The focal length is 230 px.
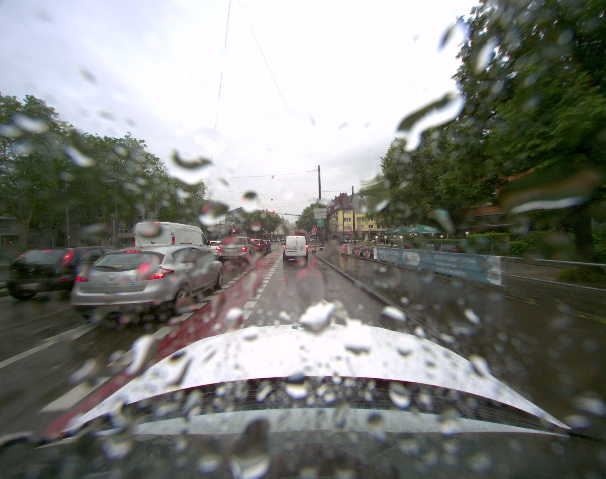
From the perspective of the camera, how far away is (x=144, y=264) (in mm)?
4161

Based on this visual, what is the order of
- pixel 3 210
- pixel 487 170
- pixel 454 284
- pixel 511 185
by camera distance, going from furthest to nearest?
1. pixel 3 210
2. pixel 511 185
3. pixel 487 170
4. pixel 454 284

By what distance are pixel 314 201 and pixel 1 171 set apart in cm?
3515

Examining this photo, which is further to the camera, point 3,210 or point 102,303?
point 3,210

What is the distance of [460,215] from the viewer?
3446 centimetres

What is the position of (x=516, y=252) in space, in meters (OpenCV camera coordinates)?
(17.69, 1.19, 19.19)

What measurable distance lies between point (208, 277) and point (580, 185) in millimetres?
11760

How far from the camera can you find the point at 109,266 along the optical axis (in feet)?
13.2

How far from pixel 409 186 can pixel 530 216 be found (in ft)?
66.4

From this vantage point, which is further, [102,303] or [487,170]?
[487,170]

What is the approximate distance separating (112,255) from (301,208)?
28905 mm

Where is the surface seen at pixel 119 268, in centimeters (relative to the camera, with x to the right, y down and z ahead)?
(-334, 53, 403)

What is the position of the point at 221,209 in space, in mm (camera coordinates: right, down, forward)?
(-13027, -4227, 34303)

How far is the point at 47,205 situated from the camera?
33.1 m

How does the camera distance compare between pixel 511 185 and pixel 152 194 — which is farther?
pixel 152 194

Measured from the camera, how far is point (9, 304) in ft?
18.4

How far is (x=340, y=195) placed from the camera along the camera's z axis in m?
31.9

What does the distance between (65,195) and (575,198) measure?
61342mm

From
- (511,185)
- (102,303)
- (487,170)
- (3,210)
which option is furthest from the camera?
(3,210)

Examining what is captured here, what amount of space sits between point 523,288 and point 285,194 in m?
26.9

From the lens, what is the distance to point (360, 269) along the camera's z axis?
33.8ft

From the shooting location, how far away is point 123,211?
44511mm

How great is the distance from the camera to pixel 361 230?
253 feet
